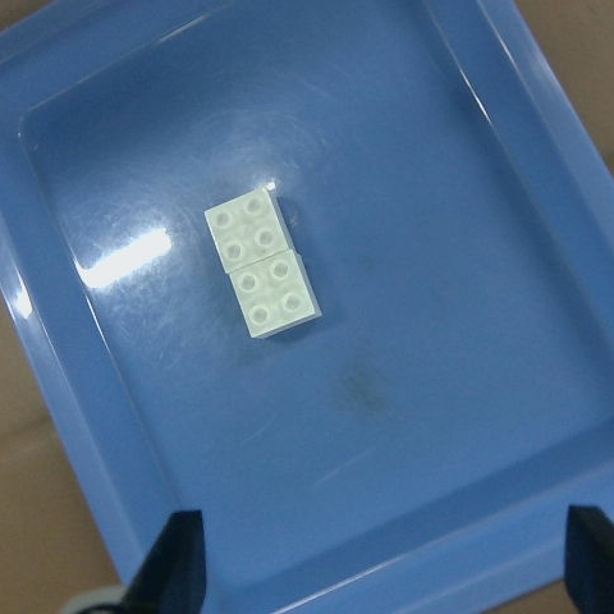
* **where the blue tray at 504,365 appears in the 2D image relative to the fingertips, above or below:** above
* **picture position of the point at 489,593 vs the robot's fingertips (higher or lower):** lower
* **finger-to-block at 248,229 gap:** 158 millimetres
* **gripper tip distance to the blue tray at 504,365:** 134 millimetres
